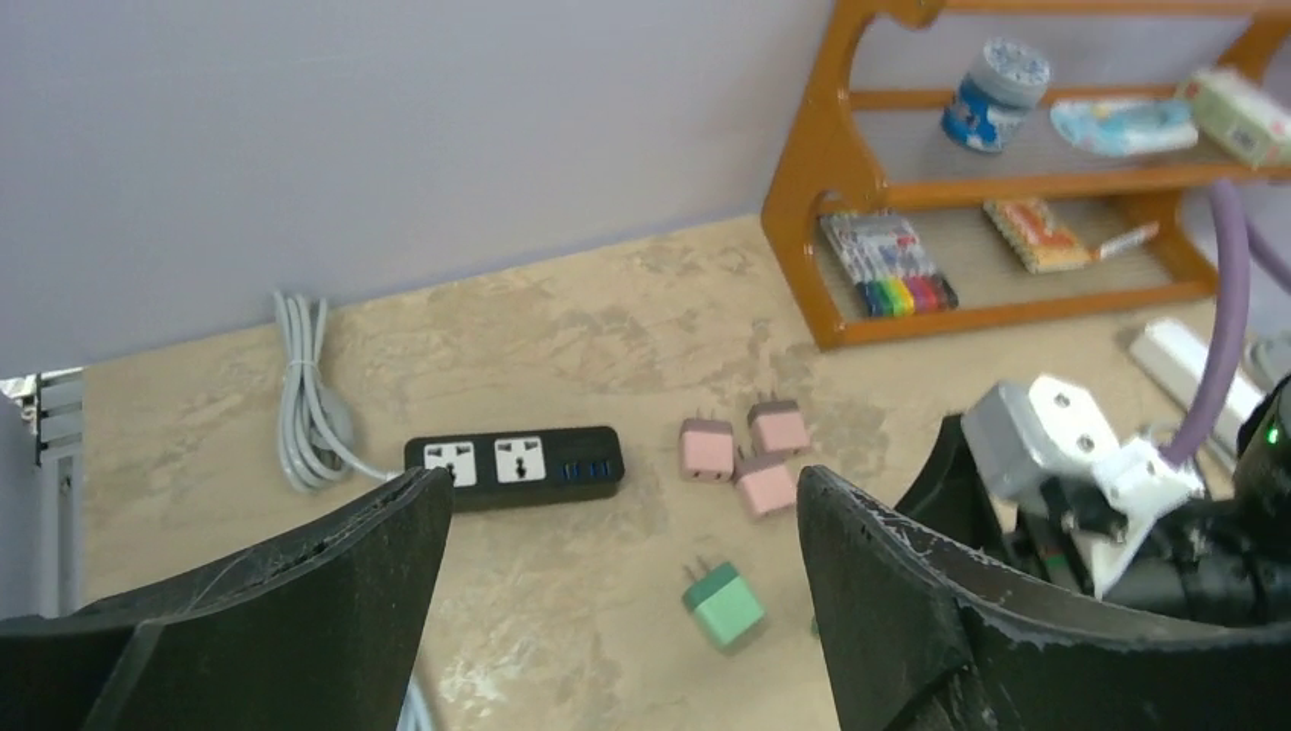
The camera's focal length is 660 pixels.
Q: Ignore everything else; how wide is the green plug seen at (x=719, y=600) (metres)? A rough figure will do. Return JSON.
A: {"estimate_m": 0.04}
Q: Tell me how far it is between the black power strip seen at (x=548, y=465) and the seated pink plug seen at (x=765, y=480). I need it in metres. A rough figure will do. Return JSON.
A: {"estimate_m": 0.17}
